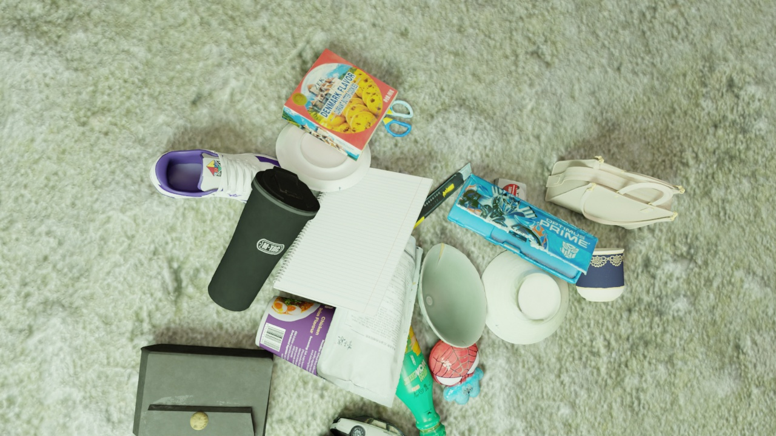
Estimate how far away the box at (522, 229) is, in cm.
93.7
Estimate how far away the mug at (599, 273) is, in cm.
100.3
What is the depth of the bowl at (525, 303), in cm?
98.0
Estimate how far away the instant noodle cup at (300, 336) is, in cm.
88.0
